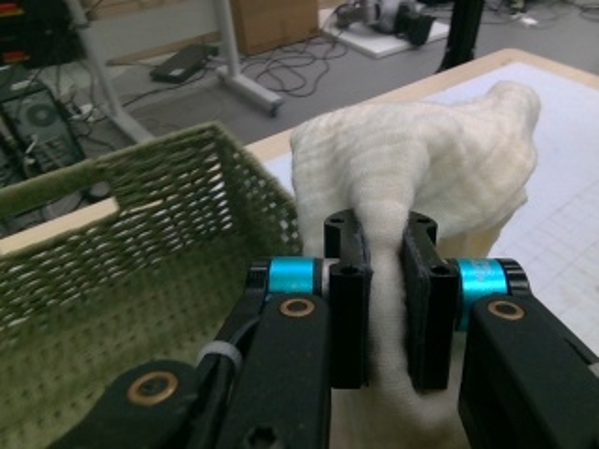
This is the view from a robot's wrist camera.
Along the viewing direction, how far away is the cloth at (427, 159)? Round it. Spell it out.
Five inches.
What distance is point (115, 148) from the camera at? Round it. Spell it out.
Sixty-seven inches.
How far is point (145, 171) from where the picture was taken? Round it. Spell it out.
Thirteen inches.
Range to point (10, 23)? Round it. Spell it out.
Eighty-two inches.
